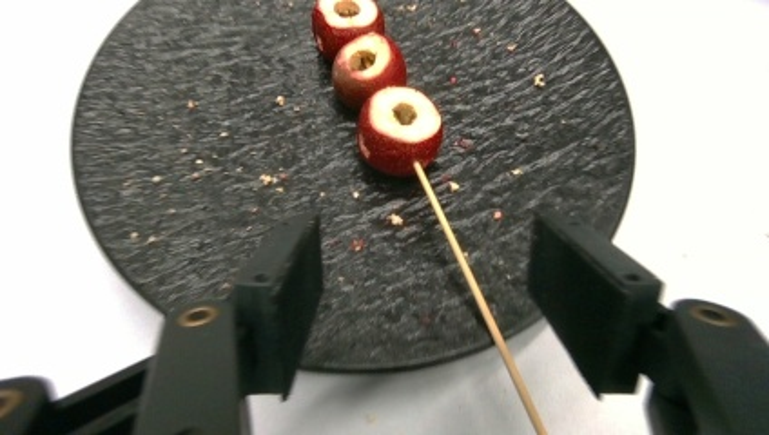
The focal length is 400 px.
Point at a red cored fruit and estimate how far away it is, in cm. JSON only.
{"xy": [399, 122], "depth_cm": 14.0}
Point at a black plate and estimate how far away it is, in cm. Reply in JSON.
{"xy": [185, 131], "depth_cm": 14.9}
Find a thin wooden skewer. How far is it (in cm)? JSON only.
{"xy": [492, 327], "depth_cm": 11.3}
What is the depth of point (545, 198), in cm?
14.2
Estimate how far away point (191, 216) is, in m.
0.133
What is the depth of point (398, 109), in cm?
13.8
